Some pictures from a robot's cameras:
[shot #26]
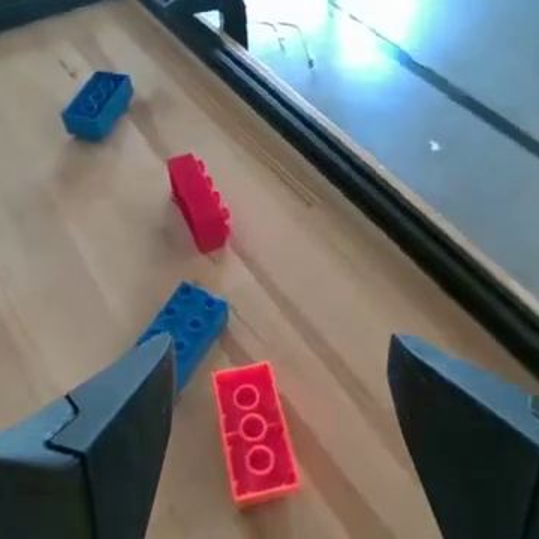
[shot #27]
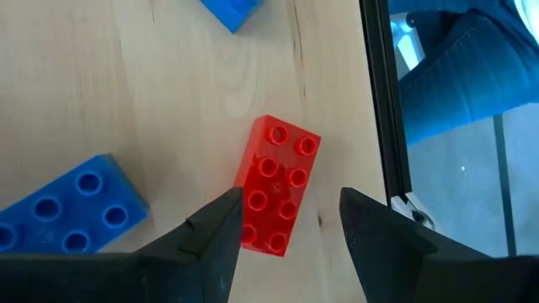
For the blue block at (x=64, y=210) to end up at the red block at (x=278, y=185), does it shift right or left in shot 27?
Right
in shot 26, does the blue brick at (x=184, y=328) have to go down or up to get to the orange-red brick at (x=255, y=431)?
Down
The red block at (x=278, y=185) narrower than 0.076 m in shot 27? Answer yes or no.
Yes
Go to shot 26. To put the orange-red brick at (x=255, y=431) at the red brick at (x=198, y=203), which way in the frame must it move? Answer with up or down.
Up
